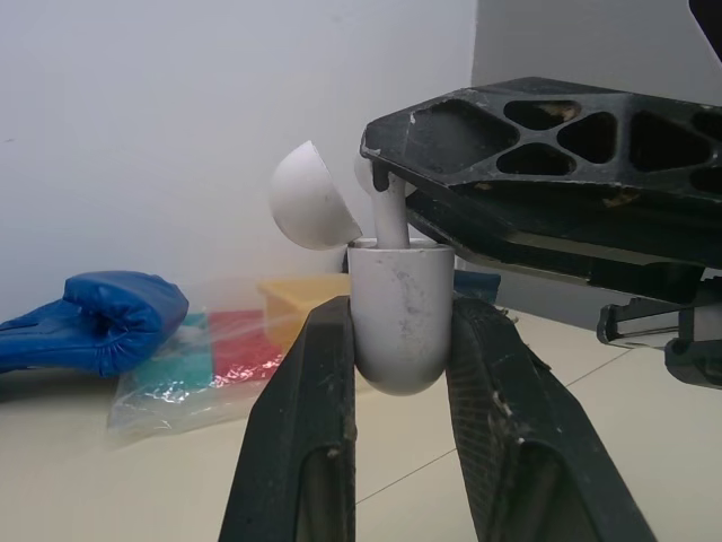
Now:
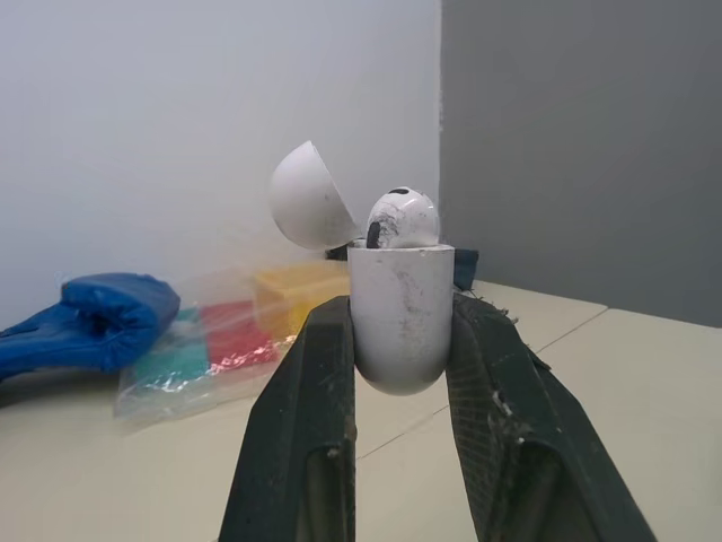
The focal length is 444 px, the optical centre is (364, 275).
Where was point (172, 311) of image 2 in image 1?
[178, 315]
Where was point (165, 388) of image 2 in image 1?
[165, 399]
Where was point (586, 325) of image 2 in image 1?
[612, 361]
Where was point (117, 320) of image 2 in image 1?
[121, 320]
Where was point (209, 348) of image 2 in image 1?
[215, 358]
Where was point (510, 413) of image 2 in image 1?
on the gripper
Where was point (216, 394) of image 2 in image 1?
[218, 408]
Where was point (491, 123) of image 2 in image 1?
hidden
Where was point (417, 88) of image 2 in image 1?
hidden
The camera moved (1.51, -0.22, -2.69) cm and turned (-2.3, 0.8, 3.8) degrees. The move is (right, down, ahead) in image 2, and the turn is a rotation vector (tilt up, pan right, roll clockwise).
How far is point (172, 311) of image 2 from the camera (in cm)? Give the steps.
Match in image 1: (178, 315)
Lens distortion: small
Corrected for the turn = (178, 315) rotated by (2.3, -0.8, -3.8) degrees = (174, 310)
Shift in x = 174 − 172 = 2 px, too small to triangulate
Estimated depth ≈ 50.9 cm
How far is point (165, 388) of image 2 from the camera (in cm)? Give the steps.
Match in image 1: (165, 399)
Lens distortion: small
Corrected for the turn = (165, 399) rotated by (2.3, -0.8, -3.8) degrees = (168, 394)
Shift in y = 394 − 388 = 6 px, too small to triangulate
Estimated depth ≈ 41.6 cm
